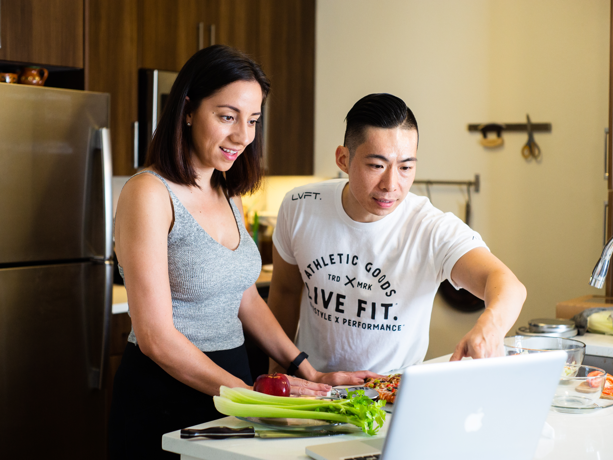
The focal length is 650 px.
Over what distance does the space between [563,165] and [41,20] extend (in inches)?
94.6

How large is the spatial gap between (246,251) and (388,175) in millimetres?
379

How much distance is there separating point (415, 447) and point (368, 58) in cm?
317

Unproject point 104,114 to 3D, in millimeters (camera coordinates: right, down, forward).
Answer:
(-784, -450, 2535)

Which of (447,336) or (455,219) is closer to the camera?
(455,219)

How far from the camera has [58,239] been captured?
2.39m

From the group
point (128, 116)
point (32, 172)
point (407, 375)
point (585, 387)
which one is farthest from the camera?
point (128, 116)

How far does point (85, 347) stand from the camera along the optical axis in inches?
97.8

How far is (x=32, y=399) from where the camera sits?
2.34 metres

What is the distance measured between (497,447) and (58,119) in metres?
1.96

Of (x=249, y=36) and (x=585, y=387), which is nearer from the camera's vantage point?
(x=585, y=387)

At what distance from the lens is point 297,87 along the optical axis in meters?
3.87

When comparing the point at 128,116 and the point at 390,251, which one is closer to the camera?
the point at 390,251

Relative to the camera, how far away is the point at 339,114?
12.9 ft

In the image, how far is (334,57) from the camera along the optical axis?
3.92 m

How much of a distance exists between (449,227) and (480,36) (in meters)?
2.11

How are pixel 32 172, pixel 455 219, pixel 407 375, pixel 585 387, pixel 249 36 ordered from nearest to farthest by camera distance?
pixel 407 375
pixel 585 387
pixel 455 219
pixel 32 172
pixel 249 36

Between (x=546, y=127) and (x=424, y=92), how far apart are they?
2.29 feet

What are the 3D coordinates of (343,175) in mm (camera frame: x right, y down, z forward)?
(230, -335, 4033)

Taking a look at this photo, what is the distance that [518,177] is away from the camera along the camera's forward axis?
330 centimetres

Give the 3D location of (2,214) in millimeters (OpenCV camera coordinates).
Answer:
(-1036, -53, 2219)

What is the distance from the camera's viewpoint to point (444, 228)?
1600 millimetres

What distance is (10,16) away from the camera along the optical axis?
2386mm
